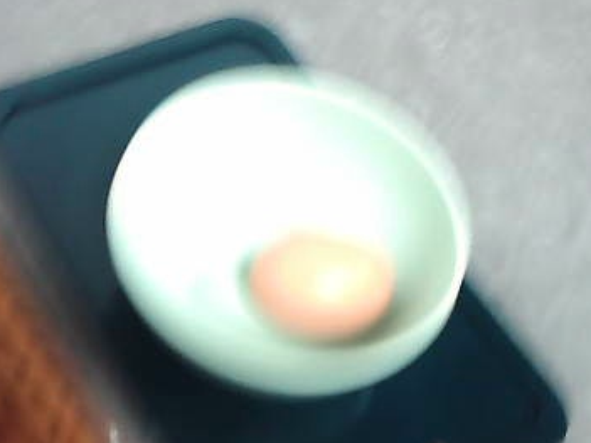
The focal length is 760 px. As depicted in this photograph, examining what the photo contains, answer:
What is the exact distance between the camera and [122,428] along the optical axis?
29.4 centimetres

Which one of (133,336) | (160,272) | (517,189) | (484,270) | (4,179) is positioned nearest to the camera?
(160,272)

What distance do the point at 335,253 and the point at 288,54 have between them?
0.133 m

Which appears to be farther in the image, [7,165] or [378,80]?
[378,80]

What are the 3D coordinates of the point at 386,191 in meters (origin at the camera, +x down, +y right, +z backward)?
(-0.013, 0.040, -0.337)

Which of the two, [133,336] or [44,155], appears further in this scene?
[44,155]

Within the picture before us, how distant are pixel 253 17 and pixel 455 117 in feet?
0.403

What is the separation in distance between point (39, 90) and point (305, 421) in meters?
0.200

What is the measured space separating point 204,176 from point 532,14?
258 millimetres

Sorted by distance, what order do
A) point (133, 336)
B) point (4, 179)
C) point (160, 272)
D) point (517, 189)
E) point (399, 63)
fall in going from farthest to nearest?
point (399, 63), point (517, 189), point (4, 179), point (133, 336), point (160, 272)

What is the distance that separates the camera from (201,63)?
402mm

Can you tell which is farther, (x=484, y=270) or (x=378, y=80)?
(x=378, y=80)

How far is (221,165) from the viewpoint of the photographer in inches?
13.26

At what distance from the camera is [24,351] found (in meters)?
0.241

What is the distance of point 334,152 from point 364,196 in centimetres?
2.4

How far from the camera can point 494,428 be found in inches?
12.81

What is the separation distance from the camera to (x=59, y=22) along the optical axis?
0.400 metres

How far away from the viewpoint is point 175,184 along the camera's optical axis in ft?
1.048

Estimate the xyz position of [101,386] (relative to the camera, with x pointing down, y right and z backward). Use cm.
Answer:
(6.6, -7.8, -30.1)

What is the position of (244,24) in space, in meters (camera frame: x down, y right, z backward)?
(-0.104, -0.027, -0.416)

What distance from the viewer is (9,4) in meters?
0.400

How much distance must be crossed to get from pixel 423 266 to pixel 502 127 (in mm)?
148

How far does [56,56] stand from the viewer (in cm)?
38.8
